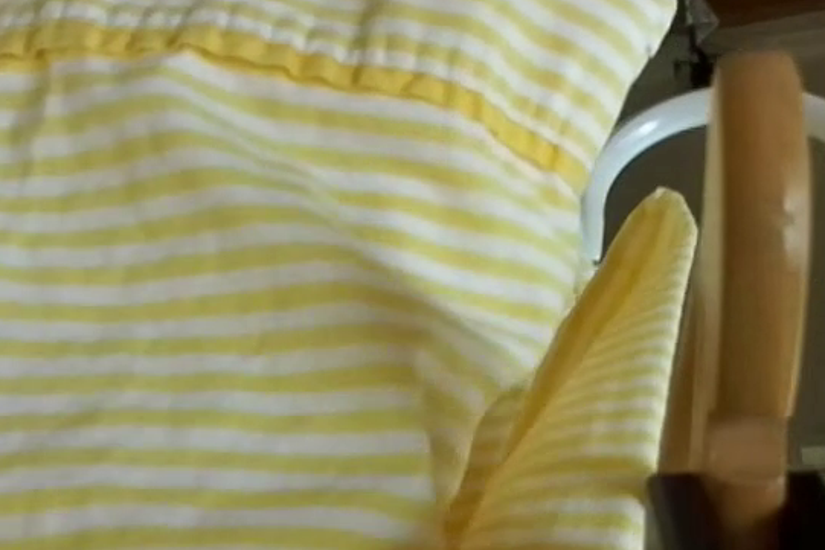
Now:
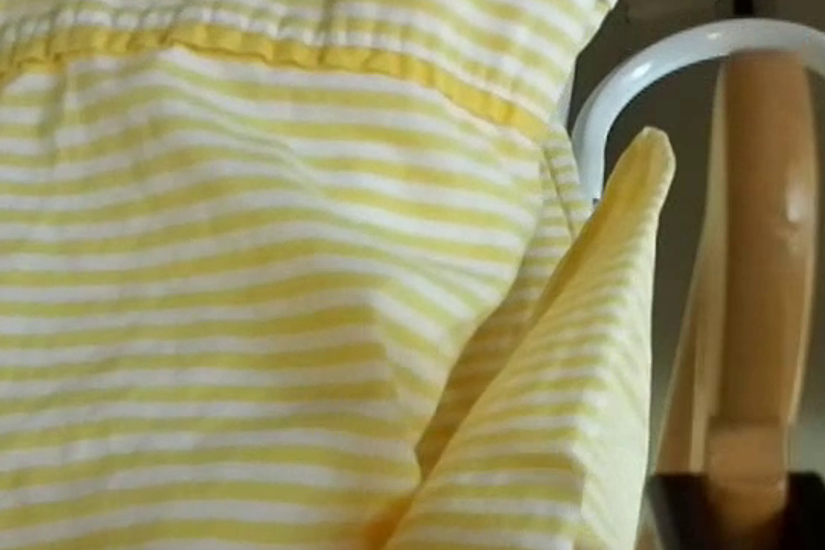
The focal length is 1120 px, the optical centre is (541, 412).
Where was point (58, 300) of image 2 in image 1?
[25, 338]
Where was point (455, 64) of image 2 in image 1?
[502, 98]
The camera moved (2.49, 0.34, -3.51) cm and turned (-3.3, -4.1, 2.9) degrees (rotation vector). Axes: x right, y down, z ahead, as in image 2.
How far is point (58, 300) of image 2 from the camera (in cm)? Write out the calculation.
In image 1: (25, 338)
Lens distortion: small
Without the rotation = (25, 338) rotated by (3.3, 4.1, -2.9) degrees = (112, 300)
Disparity in x = 112 − 58 = 54 px
Pixels from centre = 112 − 541 = -429 px
Depth = (focal length × move right − pixels from centre × move ahead) / disparity = (1120 × 2.49 − (-429) × (-3.51)) / 54 = (2788.8 − 1505.79) / 54 = 1283.01 / 54 = 23.8 cm
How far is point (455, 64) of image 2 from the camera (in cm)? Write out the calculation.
In image 1: (502, 98)
Lens distortion: small
Without the rotation = (502, 98) rotated by (3.3, 4.1, -2.9) degrees = (564, 28)
Disparity in x = 564 − 455 = 109 px
Pixels from centre = 564 − 541 = 23 px
Depth = (focal length × move right − pixels from centre × move ahead) / disparity = (1120 × 2.49 − 23 × (-3.51)) / 109 = (2788.8 − (-80.73)) / 109 = 2869.53 / 109 = 26.3 cm
